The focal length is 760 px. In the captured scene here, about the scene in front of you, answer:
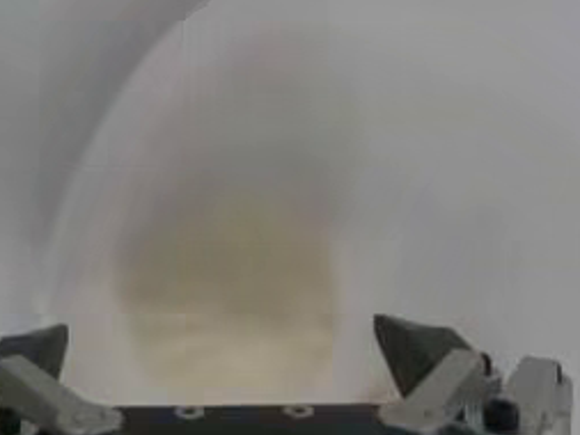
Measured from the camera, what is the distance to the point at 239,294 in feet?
0.967

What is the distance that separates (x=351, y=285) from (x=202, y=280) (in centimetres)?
6.2

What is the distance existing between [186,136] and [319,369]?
0.109m

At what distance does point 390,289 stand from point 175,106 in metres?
0.118

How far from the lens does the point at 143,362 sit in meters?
0.283

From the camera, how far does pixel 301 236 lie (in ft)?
0.989

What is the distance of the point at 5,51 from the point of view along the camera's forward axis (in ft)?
0.861

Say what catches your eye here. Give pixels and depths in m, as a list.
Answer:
- bun (225, 298): 0.293 m

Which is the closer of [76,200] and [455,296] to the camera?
[76,200]

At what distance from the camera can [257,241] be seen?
29.4 centimetres

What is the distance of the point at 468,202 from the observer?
327 mm

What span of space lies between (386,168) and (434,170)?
0.022 metres

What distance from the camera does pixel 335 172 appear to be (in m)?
0.303

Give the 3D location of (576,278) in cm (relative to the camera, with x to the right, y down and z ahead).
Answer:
(12.3, 2.6, 34.8)

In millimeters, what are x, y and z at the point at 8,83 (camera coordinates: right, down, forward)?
(-103, -49, 264)

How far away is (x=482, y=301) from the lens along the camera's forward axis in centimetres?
33.4

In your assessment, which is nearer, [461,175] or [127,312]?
[127,312]
